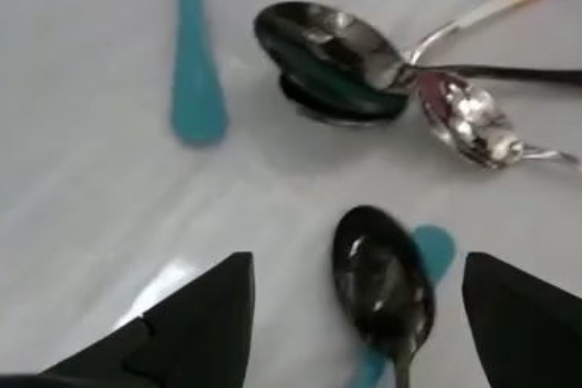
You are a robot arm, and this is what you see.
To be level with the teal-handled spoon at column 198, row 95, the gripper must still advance nine centimetres.
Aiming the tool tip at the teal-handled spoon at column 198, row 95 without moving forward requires five centimetres left and two centimetres up.
